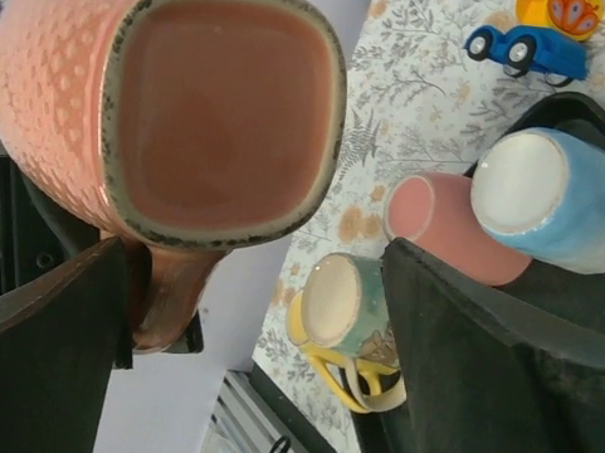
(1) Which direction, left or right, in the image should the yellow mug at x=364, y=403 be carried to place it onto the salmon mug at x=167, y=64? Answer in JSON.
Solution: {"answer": "left"}
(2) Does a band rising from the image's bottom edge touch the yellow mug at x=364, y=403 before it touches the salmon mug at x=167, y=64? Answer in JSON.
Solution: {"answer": "yes"}
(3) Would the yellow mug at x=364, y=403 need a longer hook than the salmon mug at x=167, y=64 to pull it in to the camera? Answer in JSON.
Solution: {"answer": "yes"}
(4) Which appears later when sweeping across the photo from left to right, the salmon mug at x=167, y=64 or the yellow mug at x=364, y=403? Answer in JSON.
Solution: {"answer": "the yellow mug"}
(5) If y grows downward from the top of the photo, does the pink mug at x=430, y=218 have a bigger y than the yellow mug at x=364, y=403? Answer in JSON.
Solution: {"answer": "no"}
